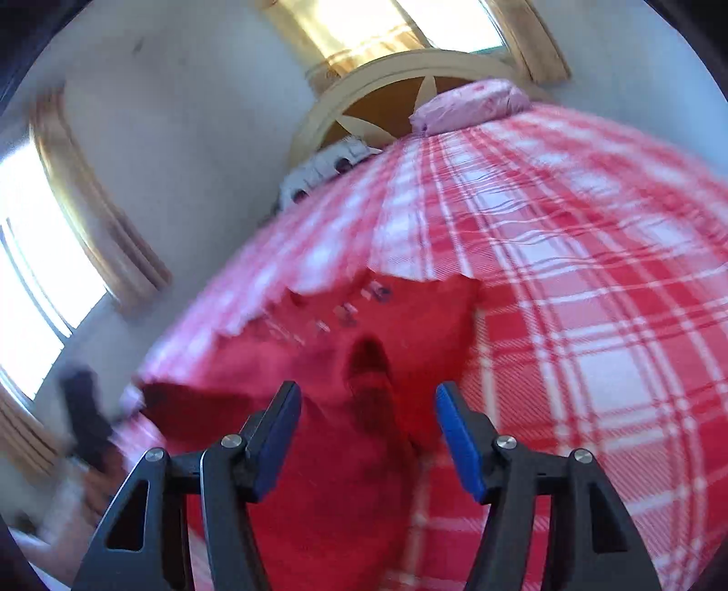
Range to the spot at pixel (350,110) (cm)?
139.7 centimeters.
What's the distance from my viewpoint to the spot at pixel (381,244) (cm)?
Estimated at 43.2 centimeters.
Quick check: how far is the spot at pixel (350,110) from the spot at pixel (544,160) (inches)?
The distance is about 57.4 inches.
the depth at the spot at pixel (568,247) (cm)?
I'd say 21.8 centimeters.
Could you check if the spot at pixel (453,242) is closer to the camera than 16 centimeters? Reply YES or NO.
NO
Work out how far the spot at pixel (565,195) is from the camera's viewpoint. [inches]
Approximately 11.2 inches.
